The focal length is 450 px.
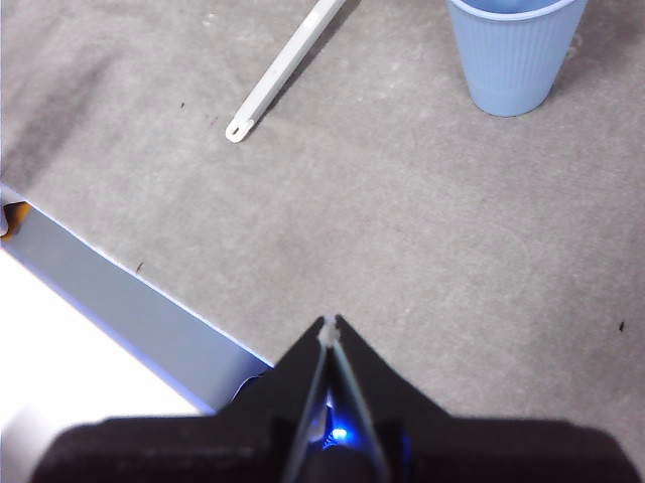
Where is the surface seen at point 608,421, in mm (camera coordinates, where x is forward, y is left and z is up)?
(252, -154, -101)

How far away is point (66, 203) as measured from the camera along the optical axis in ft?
1.415

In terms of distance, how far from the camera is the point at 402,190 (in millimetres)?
334

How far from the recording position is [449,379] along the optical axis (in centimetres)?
28.3

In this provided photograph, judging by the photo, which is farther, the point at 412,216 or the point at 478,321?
the point at 412,216

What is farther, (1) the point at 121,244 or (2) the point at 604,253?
(1) the point at 121,244

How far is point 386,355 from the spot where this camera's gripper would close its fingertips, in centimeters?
17.7

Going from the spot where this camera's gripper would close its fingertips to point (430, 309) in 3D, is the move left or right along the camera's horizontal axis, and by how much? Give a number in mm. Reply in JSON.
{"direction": "right", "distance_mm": 66}

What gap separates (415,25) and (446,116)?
9.4 cm

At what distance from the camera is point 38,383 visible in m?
0.375

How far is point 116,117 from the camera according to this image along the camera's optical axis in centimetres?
45.0

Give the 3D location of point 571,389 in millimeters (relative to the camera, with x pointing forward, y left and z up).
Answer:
(262, -139, -86)

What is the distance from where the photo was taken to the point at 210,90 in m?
0.425

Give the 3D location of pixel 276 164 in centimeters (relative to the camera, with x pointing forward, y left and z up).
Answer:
(37.5, 4.4, 6.3)

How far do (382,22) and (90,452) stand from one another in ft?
1.329

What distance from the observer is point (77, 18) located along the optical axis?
0.526 metres

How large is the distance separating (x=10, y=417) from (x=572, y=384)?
42.2cm

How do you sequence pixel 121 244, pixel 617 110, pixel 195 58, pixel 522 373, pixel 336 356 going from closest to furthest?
pixel 336 356, pixel 522 373, pixel 617 110, pixel 121 244, pixel 195 58

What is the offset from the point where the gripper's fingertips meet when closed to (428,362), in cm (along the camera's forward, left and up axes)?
(15.6, -6.3, -5.3)

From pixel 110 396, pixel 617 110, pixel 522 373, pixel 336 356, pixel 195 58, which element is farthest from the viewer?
pixel 195 58

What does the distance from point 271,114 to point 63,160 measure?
0.223 metres

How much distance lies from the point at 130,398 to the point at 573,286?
1.055 feet

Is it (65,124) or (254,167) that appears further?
(65,124)

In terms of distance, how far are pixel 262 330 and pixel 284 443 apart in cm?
27.0

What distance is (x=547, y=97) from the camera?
1.062 feet

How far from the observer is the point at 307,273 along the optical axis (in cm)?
33.5

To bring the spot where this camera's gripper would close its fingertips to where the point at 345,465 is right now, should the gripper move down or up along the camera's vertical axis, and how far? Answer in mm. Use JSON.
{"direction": "down", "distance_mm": 22}
